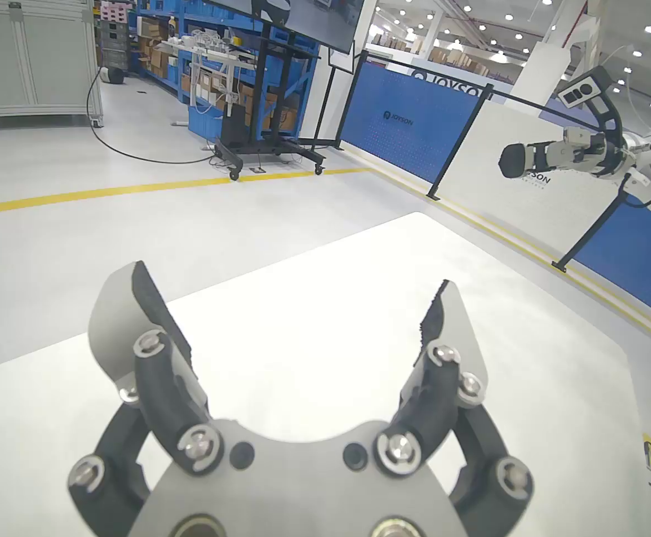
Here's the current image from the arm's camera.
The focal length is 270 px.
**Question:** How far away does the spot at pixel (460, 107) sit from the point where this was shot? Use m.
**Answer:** 2.77 m

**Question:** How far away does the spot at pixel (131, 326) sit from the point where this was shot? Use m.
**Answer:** 0.08 m

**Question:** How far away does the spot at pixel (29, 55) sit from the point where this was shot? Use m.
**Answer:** 1.55 m

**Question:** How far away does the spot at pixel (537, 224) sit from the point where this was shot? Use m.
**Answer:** 2.70 m

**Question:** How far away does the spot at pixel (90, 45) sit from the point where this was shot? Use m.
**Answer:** 1.80 m

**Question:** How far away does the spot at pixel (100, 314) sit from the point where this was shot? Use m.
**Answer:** 0.08 m

